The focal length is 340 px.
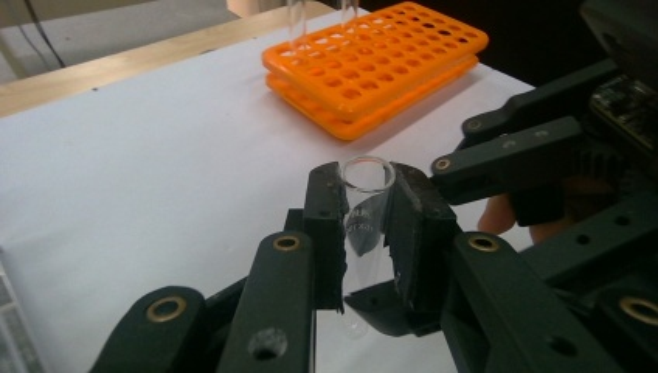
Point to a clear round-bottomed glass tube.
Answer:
(365, 226)

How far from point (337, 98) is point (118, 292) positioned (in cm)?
20.7

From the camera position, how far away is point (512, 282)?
60 mm

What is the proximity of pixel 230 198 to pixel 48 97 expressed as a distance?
266 mm

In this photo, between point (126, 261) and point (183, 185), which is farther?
point (183, 185)

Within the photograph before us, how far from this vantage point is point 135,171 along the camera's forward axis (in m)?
0.270

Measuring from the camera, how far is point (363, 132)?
30.5cm

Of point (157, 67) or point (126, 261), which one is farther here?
point (157, 67)

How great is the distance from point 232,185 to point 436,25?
30.2 cm

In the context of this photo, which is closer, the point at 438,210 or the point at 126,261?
the point at 438,210

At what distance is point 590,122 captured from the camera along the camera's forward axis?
0.355 feet

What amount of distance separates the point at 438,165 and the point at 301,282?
0.087 meters

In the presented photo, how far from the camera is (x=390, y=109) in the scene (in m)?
0.317

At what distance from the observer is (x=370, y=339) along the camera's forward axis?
196mm

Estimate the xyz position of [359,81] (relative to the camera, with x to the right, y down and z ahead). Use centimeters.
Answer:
(2.8, -9.2, 29.7)

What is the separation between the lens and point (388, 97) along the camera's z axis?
29.8 cm

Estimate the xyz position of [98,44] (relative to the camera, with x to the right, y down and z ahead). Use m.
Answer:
(-1.171, -0.724, 1.707)

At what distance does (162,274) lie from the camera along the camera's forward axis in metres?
0.214
